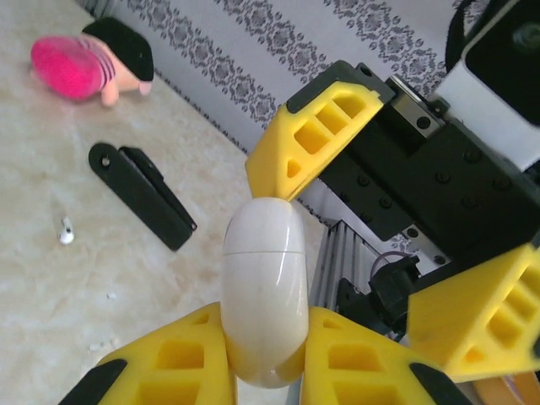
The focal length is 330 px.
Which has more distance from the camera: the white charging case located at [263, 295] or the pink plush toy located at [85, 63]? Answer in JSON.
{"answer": "pink plush toy"}
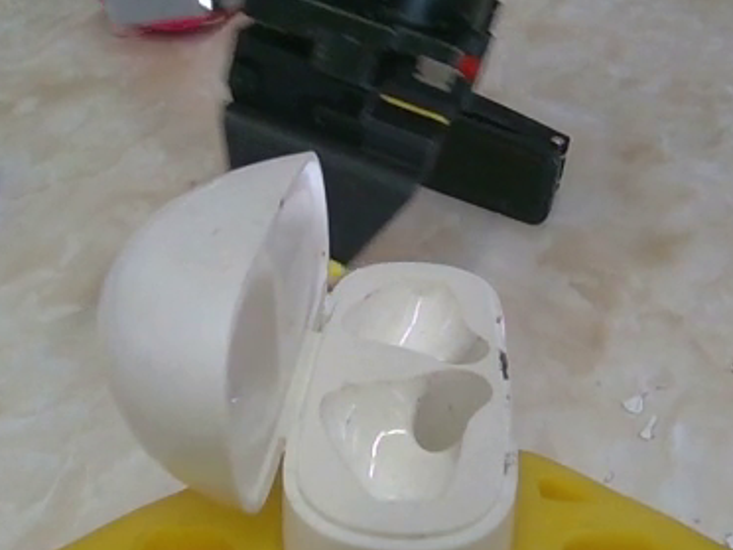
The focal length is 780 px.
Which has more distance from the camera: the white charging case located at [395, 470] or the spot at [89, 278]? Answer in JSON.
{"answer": "spot at [89, 278]"}
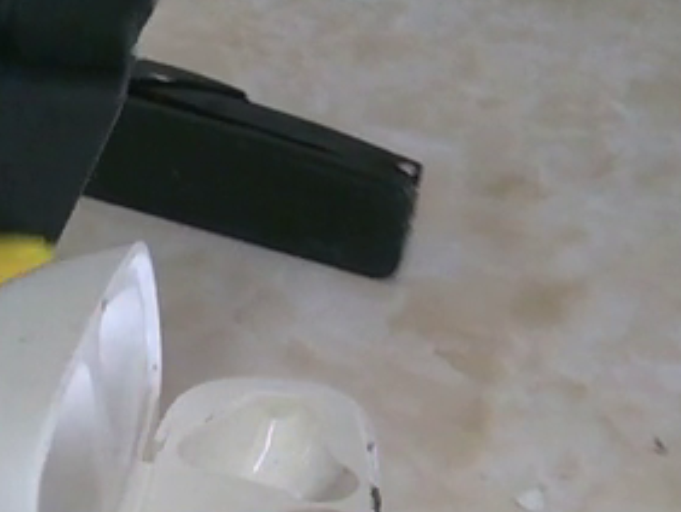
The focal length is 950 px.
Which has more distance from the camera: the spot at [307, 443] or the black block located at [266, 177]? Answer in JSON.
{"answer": "black block located at [266, 177]"}
